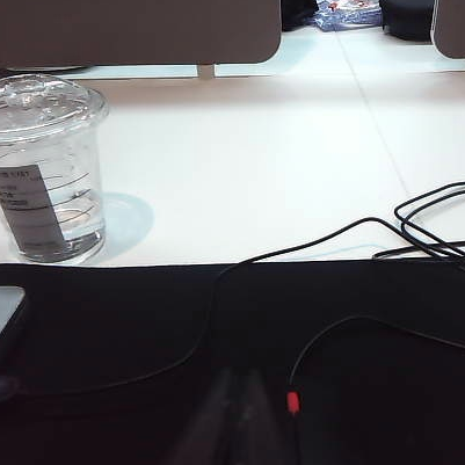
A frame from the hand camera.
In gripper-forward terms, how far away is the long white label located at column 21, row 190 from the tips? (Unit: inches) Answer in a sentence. In the pointing direction, the distance still to close between the jaws and the long white label located at column 21, row 190 is 8.2 in.
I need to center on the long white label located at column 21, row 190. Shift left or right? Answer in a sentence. In this image, the long white label located at column 21, row 190 sits on the gripper's left.
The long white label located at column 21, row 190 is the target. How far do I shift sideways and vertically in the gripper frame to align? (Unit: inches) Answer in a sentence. To center the long white label located at column 21, row 190 on the tool axis, the gripper moves 6.3 in left and 3.5 in down.
